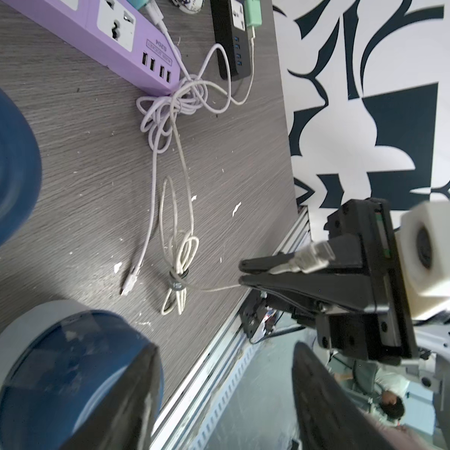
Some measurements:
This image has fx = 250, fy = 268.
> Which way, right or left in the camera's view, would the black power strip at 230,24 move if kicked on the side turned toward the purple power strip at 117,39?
right
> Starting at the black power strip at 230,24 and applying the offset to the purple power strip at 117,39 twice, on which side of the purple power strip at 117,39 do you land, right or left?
left
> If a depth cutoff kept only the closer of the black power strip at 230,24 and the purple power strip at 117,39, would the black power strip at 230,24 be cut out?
yes
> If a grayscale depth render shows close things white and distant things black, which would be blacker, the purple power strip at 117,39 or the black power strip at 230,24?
the black power strip
